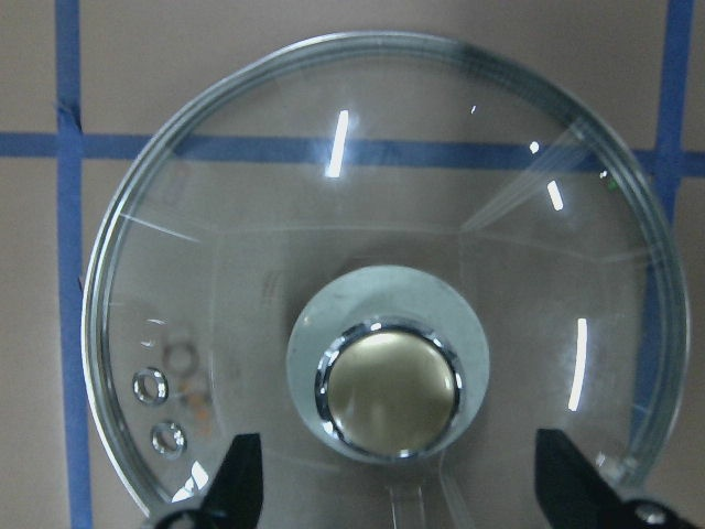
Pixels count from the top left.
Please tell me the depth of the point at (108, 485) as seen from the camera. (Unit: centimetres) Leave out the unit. 21.9
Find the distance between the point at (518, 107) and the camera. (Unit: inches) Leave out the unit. 7.8
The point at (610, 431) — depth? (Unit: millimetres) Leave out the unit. 212
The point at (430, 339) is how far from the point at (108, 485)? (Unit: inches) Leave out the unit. 6.4
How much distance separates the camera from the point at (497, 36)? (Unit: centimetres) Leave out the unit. 19.8
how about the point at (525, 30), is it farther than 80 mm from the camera yes
